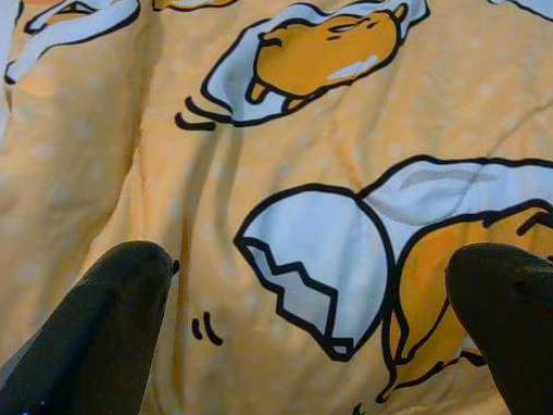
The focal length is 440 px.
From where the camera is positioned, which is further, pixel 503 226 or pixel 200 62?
pixel 200 62

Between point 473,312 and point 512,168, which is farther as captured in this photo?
point 512,168

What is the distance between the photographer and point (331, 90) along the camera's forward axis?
350mm

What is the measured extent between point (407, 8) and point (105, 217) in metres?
0.333

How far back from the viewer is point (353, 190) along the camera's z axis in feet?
0.984

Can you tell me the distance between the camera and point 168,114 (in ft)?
1.078

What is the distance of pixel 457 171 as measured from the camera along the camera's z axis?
30.4 cm

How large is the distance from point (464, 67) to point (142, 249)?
348 mm

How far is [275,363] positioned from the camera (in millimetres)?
281

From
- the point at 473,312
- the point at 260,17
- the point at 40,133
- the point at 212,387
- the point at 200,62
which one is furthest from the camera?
the point at 260,17

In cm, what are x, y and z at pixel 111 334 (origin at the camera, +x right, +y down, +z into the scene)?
(-2.6, 2.0, 6.8)

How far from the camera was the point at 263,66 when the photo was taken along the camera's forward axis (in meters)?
0.365

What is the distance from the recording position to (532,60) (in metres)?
0.366

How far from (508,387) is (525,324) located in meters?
0.015

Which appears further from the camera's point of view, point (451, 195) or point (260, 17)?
point (260, 17)

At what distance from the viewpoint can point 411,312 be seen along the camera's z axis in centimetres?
28.3

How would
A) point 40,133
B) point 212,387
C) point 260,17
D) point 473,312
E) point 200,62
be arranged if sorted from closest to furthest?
point 473,312 < point 40,133 < point 212,387 < point 200,62 < point 260,17

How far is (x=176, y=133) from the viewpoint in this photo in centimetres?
30.4

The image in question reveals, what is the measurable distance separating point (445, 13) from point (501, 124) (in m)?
0.156

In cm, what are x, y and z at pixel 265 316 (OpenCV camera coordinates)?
(-0.7, 6.9, 27.5)

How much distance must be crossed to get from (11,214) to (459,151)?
0.944 feet

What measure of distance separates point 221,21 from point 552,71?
0.972 feet

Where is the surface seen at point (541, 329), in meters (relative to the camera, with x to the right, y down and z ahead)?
(0.044, 0.020, 0.072)
